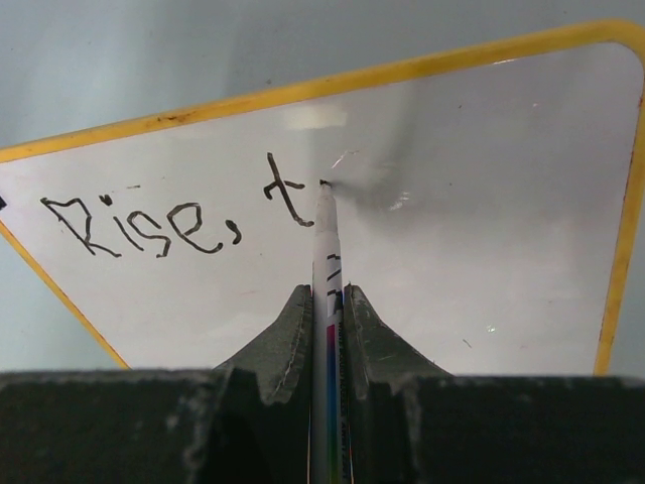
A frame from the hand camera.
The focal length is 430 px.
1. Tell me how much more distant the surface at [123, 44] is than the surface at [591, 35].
0.305 m
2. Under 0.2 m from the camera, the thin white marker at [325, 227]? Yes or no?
yes
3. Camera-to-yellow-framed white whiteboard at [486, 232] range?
0.175 m
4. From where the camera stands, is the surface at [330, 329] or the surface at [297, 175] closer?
the surface at [330, 329]
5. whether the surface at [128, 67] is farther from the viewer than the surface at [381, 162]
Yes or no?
yes
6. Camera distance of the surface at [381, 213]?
0.180 m
